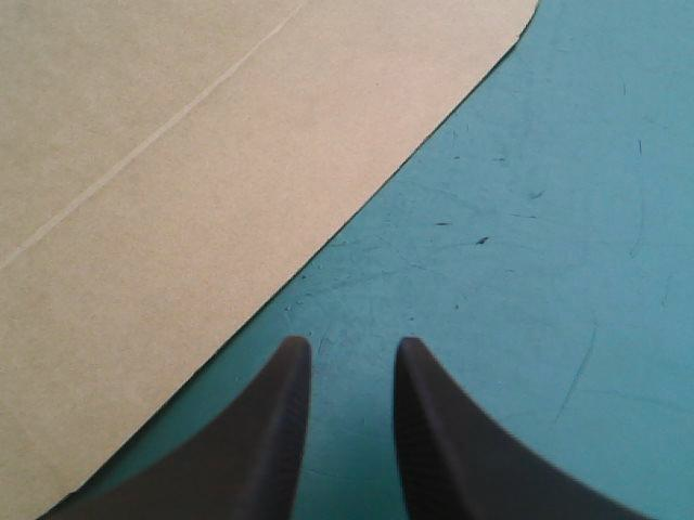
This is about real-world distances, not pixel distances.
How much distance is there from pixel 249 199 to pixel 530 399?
0.14 meters

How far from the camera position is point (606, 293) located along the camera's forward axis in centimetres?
21.8

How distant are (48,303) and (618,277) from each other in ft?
0.77

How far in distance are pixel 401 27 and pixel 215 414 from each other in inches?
7.88

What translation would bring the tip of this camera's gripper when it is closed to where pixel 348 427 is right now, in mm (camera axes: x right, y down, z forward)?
(0, 41, 80)

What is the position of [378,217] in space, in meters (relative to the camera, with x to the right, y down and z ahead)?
(0.015, -0.008, 0.234)

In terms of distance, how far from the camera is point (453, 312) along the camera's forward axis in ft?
0.71

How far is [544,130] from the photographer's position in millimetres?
248

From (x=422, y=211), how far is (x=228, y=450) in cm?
17.1

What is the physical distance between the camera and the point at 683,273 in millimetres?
220

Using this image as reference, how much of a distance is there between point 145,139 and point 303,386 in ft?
0.60

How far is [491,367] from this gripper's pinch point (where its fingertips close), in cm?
10.4

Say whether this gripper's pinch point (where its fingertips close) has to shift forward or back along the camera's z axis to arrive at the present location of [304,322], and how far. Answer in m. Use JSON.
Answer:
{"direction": "forward", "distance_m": 0.095}

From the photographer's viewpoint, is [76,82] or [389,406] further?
[76,82]

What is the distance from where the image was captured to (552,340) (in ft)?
0.70

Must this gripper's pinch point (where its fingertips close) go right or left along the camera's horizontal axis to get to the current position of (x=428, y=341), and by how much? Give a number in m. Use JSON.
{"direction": "right", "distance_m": 0.032}

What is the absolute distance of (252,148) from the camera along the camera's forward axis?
9.74 inches

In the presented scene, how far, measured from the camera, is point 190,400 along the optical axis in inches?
8.18

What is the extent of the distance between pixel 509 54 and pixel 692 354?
155 mm

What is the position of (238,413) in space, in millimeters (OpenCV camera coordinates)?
(-17, 28, 86)

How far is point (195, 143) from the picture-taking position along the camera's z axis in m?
0.25

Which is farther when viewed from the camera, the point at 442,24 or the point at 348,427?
the point at 442,24

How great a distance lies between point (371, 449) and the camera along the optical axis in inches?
7.87

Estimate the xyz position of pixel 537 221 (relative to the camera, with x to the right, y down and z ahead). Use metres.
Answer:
(0.082, -0.006, 0.230)

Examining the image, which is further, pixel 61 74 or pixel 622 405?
pixel 61 74
